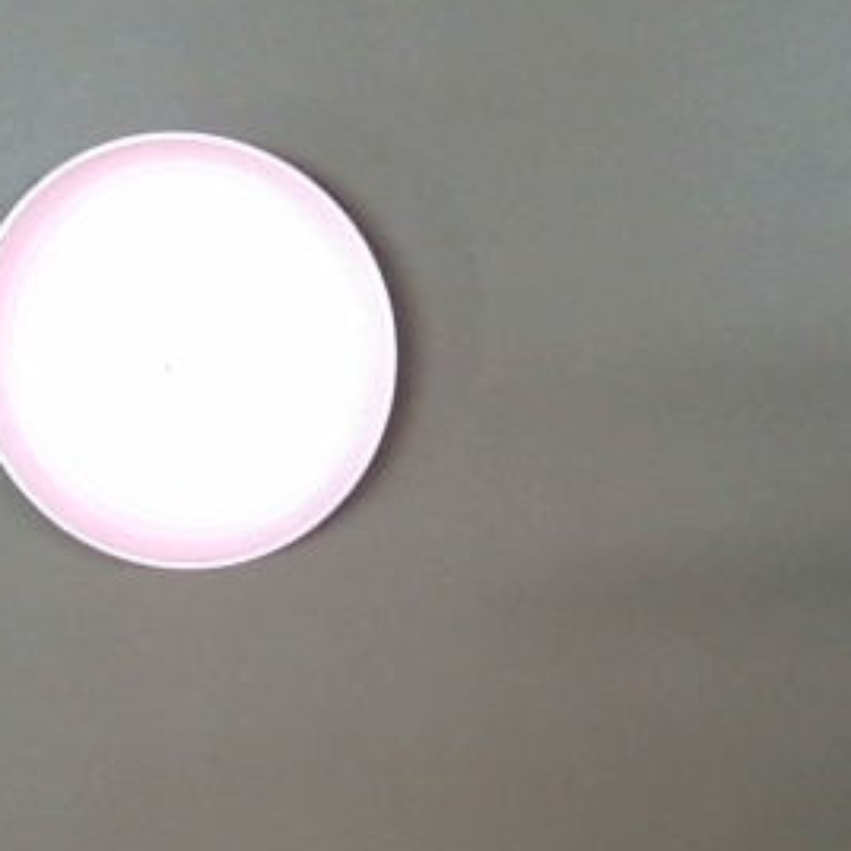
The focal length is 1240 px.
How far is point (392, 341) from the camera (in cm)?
56.4
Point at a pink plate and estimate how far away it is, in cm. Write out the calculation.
Position in the image: (185, 350)
Edge pixels: (26, 195), (339, 507)
Span in pixels = √((339 − 26)² + (507 − 195)²) = 442 px
True span ≈ 20.1 cm
Distance = focal length × true span ÷ span in pixels = 1240 × 20.1 ÷ 442 = 56.4 cm
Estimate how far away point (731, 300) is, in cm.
57.7
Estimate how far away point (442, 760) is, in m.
0.639
